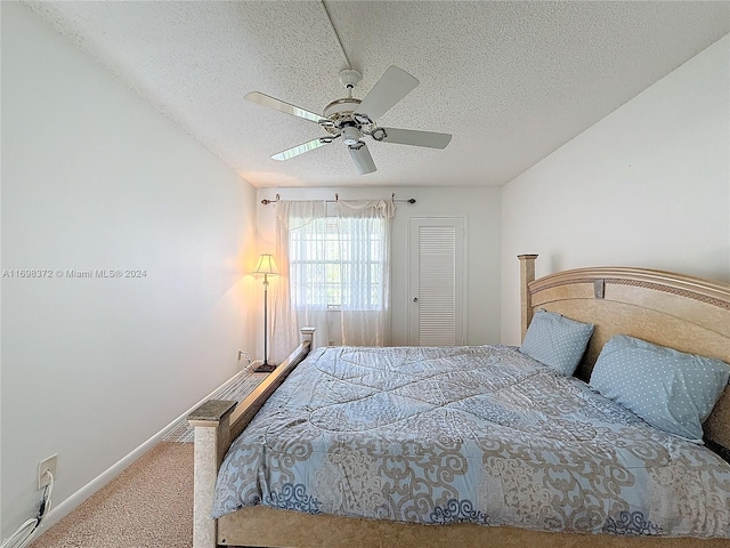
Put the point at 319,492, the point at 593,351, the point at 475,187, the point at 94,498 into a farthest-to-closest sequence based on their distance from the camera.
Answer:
the point at 475,187
the point at 593,351
the point at 94,498
the point at 319,492

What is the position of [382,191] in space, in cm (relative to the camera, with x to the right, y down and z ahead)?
(24, -112, 430)

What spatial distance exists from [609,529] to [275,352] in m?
3.78

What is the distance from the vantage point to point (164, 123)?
245cm

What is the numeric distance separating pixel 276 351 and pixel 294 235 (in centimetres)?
158

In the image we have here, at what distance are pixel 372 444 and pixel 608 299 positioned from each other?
6.00 feet

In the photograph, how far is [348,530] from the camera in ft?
4.21

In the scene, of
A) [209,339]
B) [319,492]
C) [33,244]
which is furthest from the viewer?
[209,339]

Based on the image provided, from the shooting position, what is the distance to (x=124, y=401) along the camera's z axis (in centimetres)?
206

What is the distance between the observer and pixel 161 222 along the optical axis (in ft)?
7.99

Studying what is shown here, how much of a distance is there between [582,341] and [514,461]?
1.28 m

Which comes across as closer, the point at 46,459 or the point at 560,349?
the point at 46,459

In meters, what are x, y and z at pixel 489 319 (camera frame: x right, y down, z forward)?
(1.69, 0.61, 4.29)

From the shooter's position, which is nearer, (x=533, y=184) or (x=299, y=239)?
(x=533, y=184)

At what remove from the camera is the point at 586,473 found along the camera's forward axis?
1200 millimetres

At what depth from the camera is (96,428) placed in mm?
1850

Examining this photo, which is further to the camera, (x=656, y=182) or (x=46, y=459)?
(x=656, y=182)

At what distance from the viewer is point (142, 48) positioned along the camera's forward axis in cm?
168

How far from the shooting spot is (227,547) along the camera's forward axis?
133cm

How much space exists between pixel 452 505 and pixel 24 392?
1956mm

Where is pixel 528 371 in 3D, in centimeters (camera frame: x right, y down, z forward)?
(111, 66, 216)

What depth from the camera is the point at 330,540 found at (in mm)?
1292

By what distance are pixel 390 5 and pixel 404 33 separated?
18 cm
